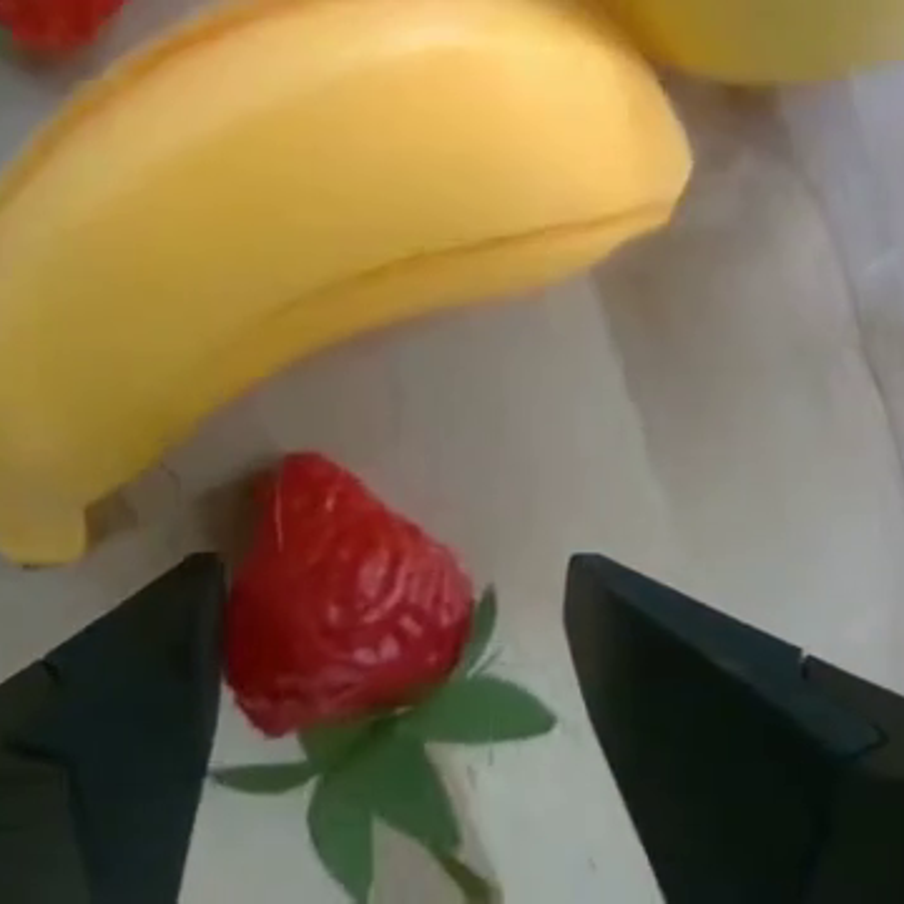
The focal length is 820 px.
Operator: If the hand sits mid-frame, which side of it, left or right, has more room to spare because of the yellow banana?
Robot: right
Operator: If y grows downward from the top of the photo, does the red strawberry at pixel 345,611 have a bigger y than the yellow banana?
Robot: yes
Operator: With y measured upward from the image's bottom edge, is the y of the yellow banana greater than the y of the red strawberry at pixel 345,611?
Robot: yes
